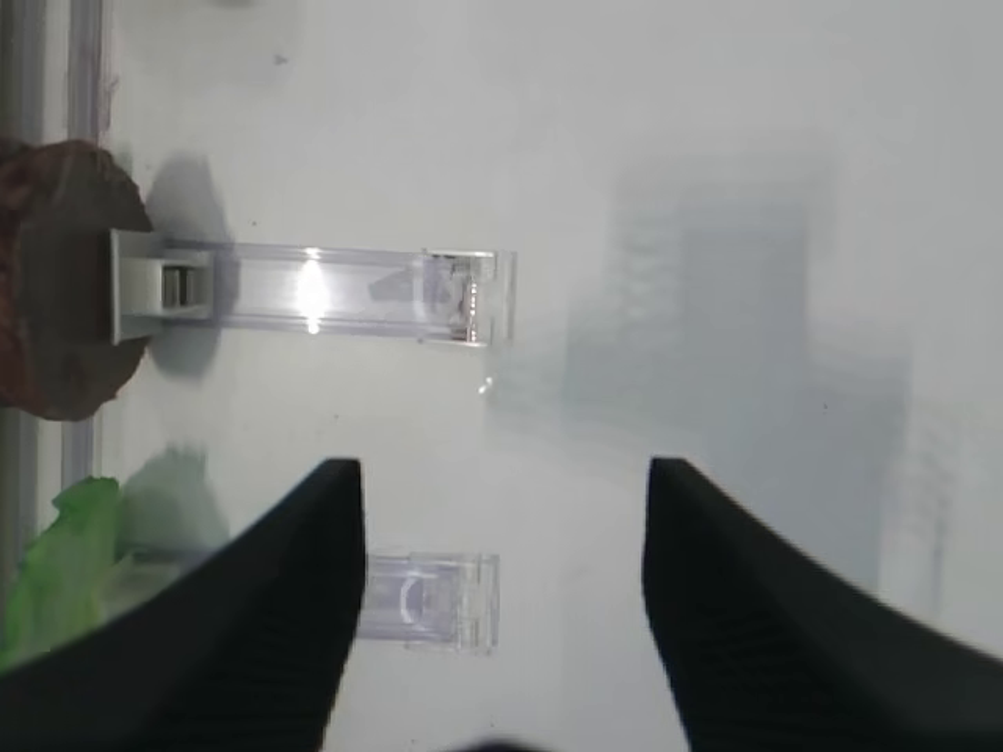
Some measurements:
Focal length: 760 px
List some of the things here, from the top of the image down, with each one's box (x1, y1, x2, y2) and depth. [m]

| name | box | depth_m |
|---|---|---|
| brown round object | [0, 139, 152, 420] | 0.233 |
| white plastic clip | [111, 230, 213, 345] | 0.265 |
| clear plastic rail | [166, 241, 514, 346] | 0.308 |
| green plastic leaf | [0, 479, 122, 671] | 0.244 |
| clear plastic rail | [357, 555, 500, 655] | 0.320 |

